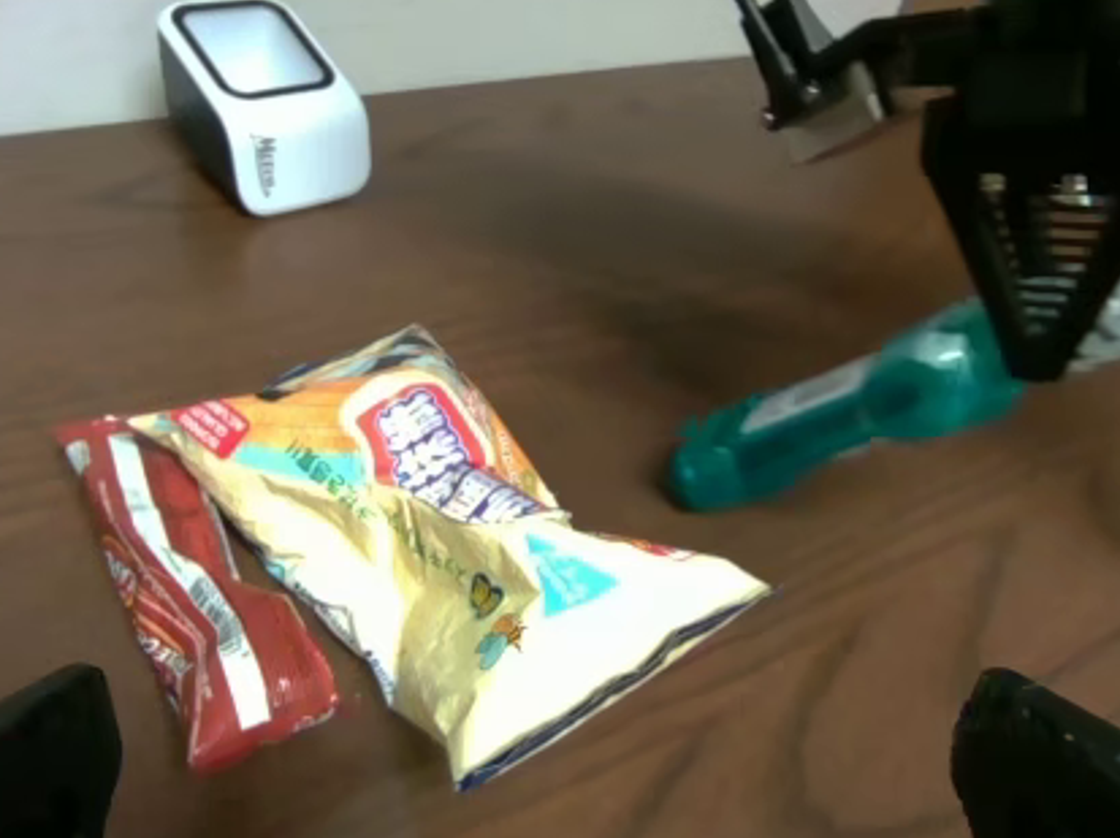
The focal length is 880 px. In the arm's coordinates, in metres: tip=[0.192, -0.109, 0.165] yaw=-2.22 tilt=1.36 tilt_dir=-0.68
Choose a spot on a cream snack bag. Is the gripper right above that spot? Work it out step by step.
Cream snack bag: pixel (513, 616)
Spot straight below the gripper: below the image
Error right in the image ≈ 0.012 m
Error up in the image ≈ 0.101 m
Image right, in the arm's axes = (cos(yaw), sin(yaw)) = (cos(-2.22), sin(-2.22)) = (-0.605, -0.797)
Image up, in the arm's axes = (-sin(yaw), cos(yaw)) = (0.797, -0.605)
Move = error right × image right + error up × image up = 0.012 × (-0.605, -0.797) + 0.101 × (0.797, -0.605) = (0.073, -0.071) m
Goal = tip + move = (0.192, -0.109) + (0.073, -0.071) = (0.265, -0.180) m
Distance to move = √(0.073² + (-0.071)²) = 0.102 m
Lined up (within 0.02 m)? 0.102 ≥ 0.02, so no
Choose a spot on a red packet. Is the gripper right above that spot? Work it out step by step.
Red packet: pixel (218, 630)
Spot straight below the gripper: below the image
Error right in the image ≈ -0.073 m
Error up in the image ≈ 0.111 m
Image right, in the arm's axes = (cos(yaw), sin(yaw)) = (cos(-2.22), sin(-2.22)) = (-0.605, -0.797)
Image up, in the arm's axes = (-sin(yaw), cos(yaw)) = (0.797, -0.605)
Move = error right × image right + error up × image up = -0.073 × (-0.605, -0.797) + 0.111 × (0.797, -0.605) = (0.133, -0.009) m
Goal = tip + move = (0.192, -0.109) + (0.133, -0.009) = (0.325, -0.118) m
Distance to move = √(0.133² + (-0.009)²) = 0.133 m
Lined up (within 0.02 m)? 0.133 ≥ 0.02, so no
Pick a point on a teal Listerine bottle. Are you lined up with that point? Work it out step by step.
Teal Listerine bottle: pixel (931, 389)
Spot straight below the gripper: below the image
Error right in the image ≈ 0.148 m
Error up in the image ≈ 0.181 m
Image right, in the arm's axes = (cos(yaw), sin(yaw)) = (cos(-2.22), sin(-2.22)) = (-0.605, -0.797)
Image up, in the arm's axes = (-sin(yaw), cos(yaw)) = (0.797, -0.605)
Move = error right × image right + error up × image up = 0.148 × (-0.605, -0.797) + 0.181 × (0.797, -0.605) = (0.055, -0.227) m
Goal = tip + move = (0.192, -0.109) + (0.055, -0.227) = (0.247, -0.336) m
Distance to move = √(0.055² + (-0.227)²) = 0.234 m
Lined up (within 0.02 m)? 0.234 ≥ 0.02, so no
